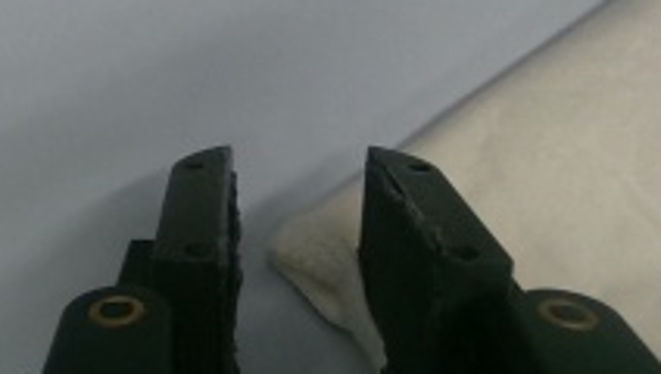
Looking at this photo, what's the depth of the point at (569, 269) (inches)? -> 4.8in.
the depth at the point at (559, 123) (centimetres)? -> 13.7cm.
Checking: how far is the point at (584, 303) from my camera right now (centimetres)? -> 7.3cm.
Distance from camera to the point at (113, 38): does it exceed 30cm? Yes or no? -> No.
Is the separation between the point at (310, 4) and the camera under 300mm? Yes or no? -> Yes.
